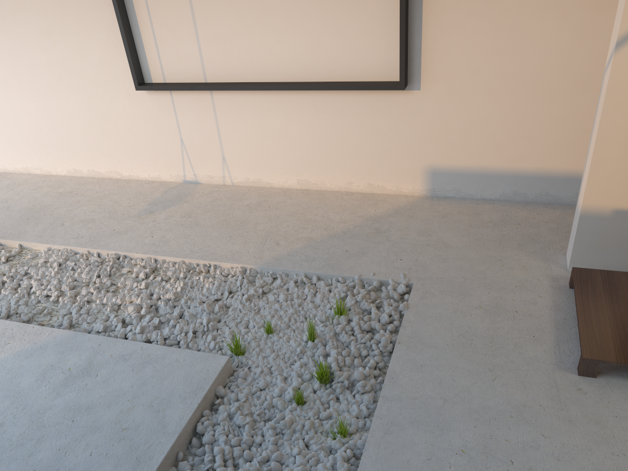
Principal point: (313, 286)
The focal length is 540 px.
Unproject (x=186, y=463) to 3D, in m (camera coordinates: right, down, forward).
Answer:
(-0.49, 0.69, 2.11)

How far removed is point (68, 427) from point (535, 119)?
3038 millimetres

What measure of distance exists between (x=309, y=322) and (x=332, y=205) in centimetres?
147

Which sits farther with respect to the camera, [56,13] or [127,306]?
[56,13]

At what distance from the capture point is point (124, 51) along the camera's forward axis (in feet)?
12.8

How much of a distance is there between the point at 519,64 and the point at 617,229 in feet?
3.78

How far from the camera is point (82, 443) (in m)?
2.13

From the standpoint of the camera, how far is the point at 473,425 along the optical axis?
6.93 feet

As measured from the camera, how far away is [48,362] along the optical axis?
256 centimetres

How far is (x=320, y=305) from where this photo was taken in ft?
9.51

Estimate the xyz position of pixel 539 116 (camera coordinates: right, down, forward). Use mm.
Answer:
(1369, -1033, 3280)

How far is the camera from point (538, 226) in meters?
3.32

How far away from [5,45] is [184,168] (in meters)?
1.64

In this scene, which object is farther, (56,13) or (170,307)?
(56,13)

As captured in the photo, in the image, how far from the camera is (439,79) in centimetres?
334

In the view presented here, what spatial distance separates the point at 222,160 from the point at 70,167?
150 cm

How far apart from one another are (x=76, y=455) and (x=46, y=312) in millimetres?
1256

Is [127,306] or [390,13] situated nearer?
[127,306]

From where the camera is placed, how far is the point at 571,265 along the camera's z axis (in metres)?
2.88

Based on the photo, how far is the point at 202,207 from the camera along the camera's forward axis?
396 cm

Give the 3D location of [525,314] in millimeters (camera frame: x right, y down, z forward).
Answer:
(1029, 138, 2637)

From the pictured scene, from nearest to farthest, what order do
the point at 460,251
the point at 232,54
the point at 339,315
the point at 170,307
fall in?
1. the point at 339,315
2. the point at 170,307
3. the point at 460,251
4. the point at 232,54

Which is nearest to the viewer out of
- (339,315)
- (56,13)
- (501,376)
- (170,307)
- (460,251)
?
(501,376)
